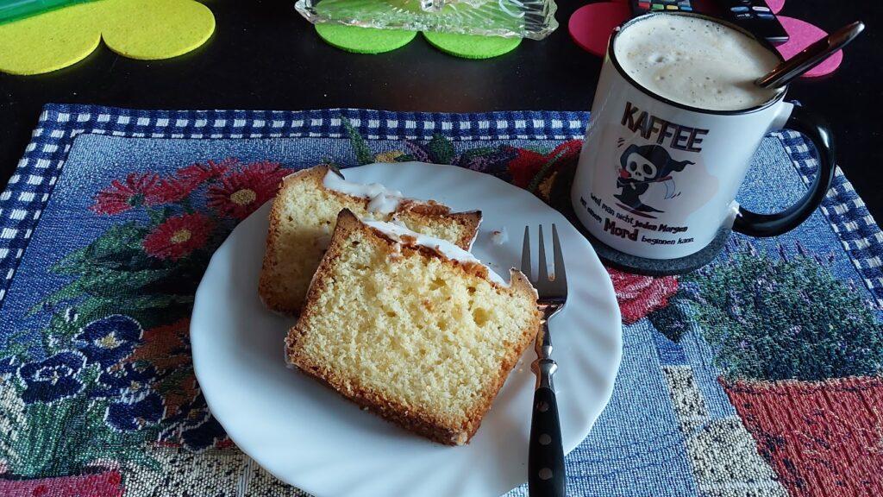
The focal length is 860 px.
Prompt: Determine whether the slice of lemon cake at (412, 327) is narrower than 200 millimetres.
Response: yes

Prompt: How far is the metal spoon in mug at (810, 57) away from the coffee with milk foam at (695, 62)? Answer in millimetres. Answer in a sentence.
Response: It comes to 52 millimetres.

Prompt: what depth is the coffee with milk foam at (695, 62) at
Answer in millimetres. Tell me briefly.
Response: Depth: 389 millimetres.

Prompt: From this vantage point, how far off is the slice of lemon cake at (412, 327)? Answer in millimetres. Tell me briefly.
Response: Close to 373 millimetres.

